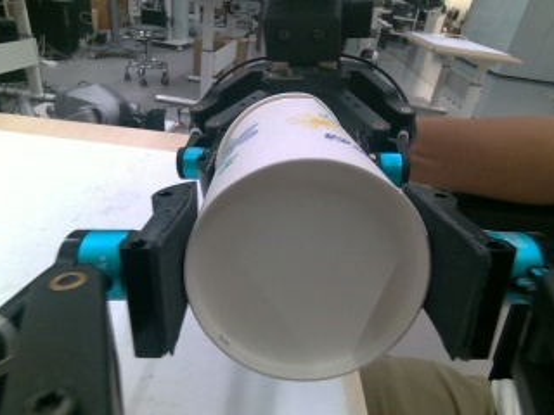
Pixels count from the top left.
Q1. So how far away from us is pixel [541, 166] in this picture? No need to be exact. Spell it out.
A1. thirty-two centimetres

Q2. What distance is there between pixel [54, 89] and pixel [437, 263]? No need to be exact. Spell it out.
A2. three hundred fourteen centimetres

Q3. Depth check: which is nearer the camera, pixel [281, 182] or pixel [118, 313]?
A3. pixel [281, 182]

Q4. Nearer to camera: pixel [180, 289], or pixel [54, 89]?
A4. pixel [180, 289]

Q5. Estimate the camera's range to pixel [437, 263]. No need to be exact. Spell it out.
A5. nine centimetres

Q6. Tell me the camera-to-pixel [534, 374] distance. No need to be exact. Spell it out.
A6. seven centimetres

